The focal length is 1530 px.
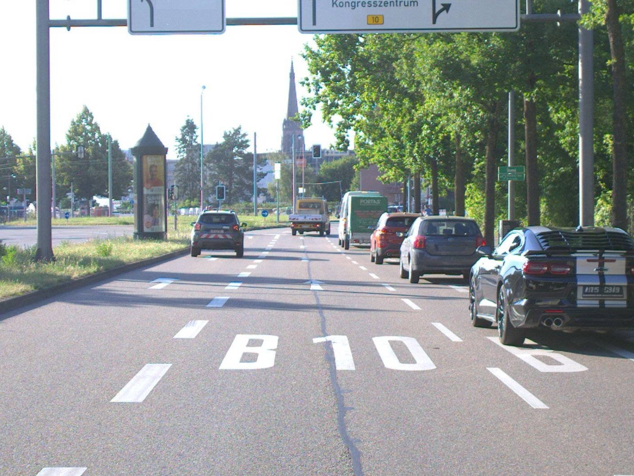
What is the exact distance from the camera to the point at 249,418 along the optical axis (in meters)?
11.2

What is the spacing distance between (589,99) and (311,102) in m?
23.5

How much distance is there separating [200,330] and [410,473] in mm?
9992

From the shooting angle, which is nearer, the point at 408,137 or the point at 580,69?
the point at 580,69

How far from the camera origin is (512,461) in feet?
30.5

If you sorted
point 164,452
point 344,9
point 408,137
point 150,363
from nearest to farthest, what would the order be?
point 164,452 < point 150,363 < point 344,9 < point 408,137

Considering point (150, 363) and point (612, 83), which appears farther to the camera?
point (612, 83)

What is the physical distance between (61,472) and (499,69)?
2944 cm

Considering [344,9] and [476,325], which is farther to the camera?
[344,9]

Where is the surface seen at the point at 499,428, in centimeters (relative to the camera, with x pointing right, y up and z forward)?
(128, -132, 1073)

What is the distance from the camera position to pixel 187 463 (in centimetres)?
914

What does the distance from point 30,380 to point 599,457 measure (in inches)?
223

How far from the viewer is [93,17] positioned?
34638mm

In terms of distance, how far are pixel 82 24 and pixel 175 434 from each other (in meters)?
25.6

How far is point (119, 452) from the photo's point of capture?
945cm

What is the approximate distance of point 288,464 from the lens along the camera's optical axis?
909 centimetres

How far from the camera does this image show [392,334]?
1863 centimetres

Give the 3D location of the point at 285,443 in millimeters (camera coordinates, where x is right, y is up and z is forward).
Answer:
(-203, -1323, 9930)

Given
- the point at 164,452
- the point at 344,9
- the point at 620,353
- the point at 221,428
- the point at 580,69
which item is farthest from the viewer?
the point at 580,69

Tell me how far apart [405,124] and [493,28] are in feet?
113

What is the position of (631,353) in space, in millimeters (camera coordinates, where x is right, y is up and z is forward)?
(3352, -1227, 16381)

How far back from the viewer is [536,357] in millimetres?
15912

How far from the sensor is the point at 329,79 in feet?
190
